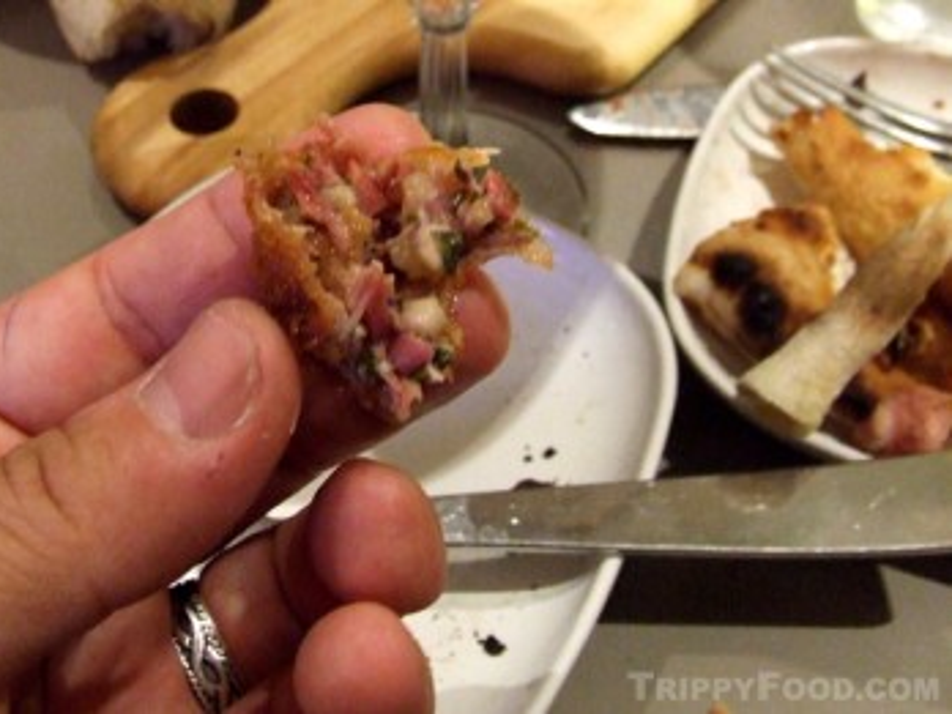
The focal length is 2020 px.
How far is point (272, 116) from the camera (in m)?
0.376
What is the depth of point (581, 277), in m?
0.332
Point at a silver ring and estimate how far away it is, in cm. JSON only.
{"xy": [203, 649], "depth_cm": 28.8}
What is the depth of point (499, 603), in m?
0.298
